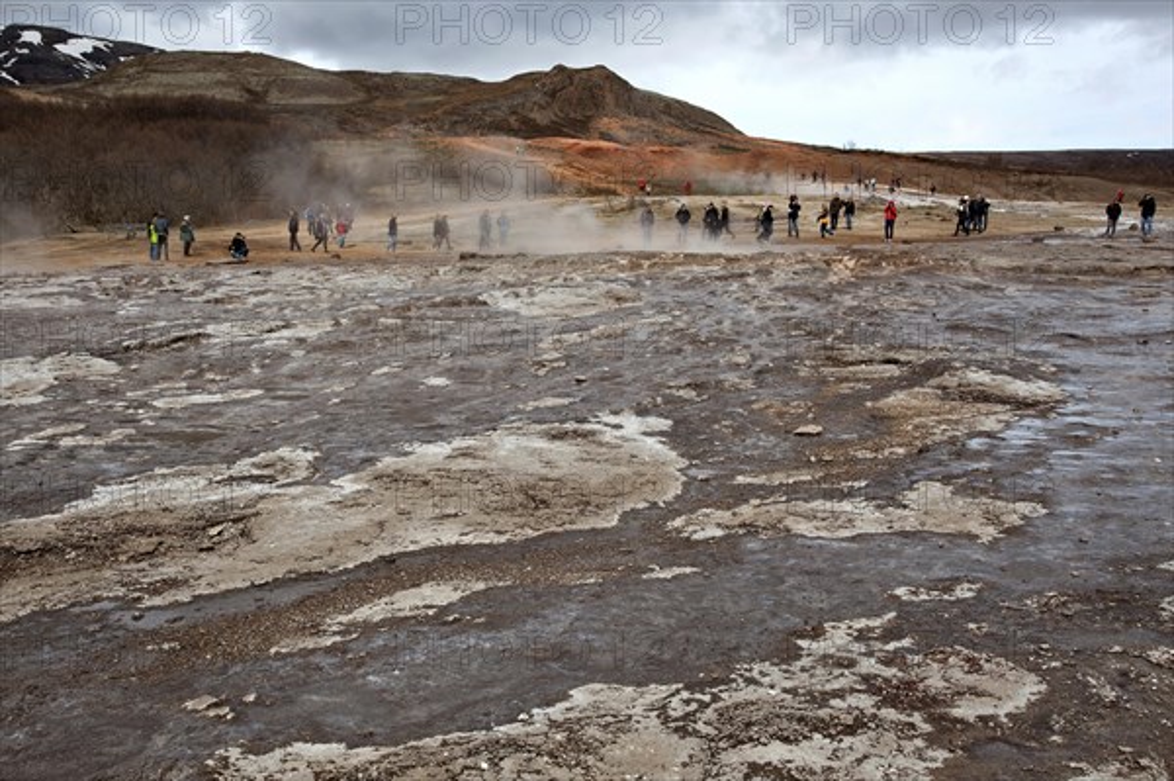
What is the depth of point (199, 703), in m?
5.09
